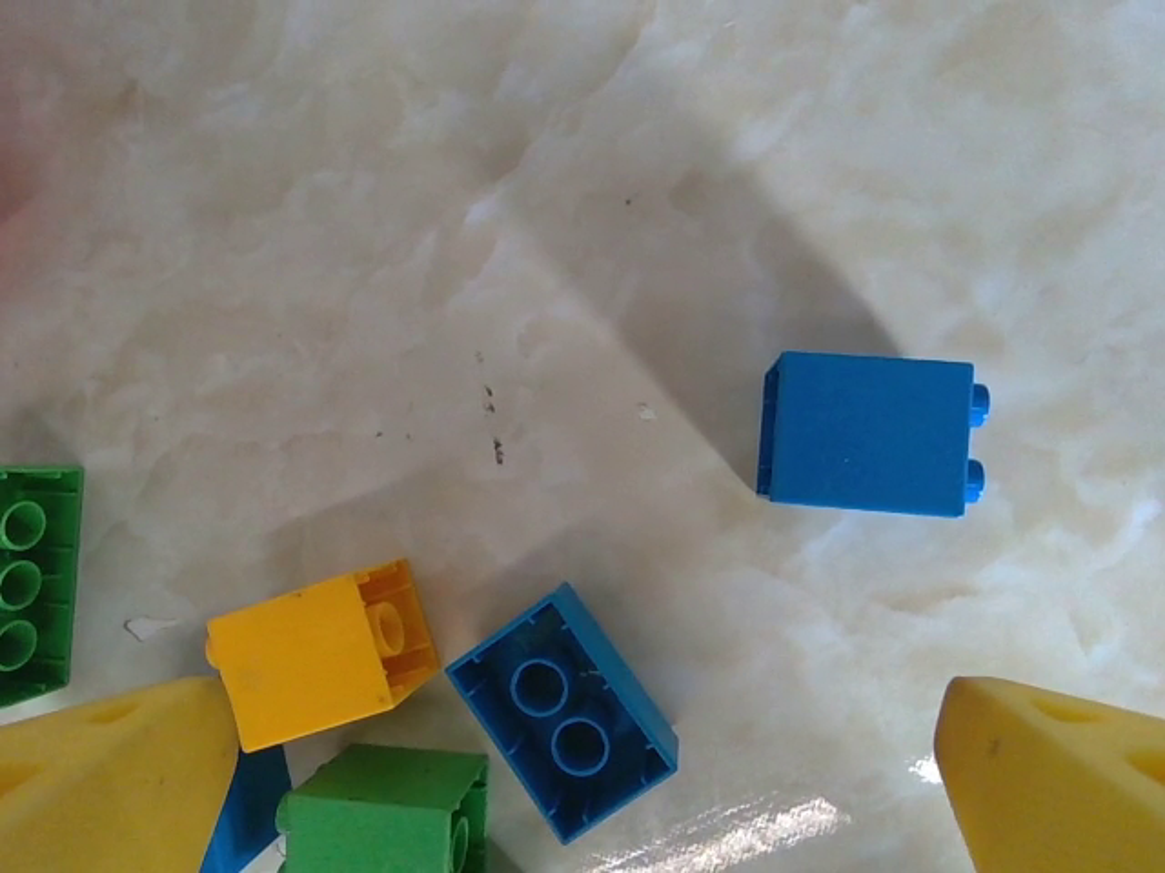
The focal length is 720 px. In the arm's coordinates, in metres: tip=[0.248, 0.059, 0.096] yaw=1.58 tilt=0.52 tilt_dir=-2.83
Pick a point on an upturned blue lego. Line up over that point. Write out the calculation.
Upturned blue lego: pixel (561, 712)
Spot straight below the gripper: (644, 600)
Offset right in the picture: about -0.017 m
Offset up in the picture: about -0.023 m
Picture right, in the arm's axes = (cos(yaw), sin(yaw)) = (cos(1.58), sin(1.58)) = (-0.009, 1.000)
Picture up, in the arm's axes = (-sin(yaw), cos(yaw)) = (-1.000, -0.009)
Move = offset right * picture right + offset up * picture up = -0.017 * (-0.009, 1.000) + (-0.023) * (-1.000, -0.009) = (0.023, -0.017) m
New position = tip + move = (0.248, 0.059) + (0.023, -0.017) = (0.271, 0.042) m
Length of the move = sqrt(0.023^2 + (-0.017)^2) = 0.029 m
Lined up before the move (within 0.02 m)? 0.029 >= 0.02, so no
